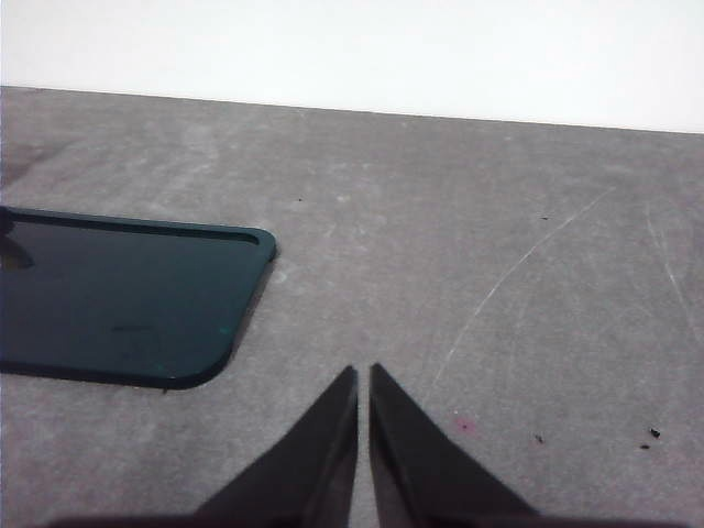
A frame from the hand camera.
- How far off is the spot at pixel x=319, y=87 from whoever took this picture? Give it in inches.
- approximately 27.0 in
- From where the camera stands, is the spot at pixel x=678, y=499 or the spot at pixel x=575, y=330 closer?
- the spot at pixel x=678, y=499
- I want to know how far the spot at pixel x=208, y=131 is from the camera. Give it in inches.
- approximately 23.9 in
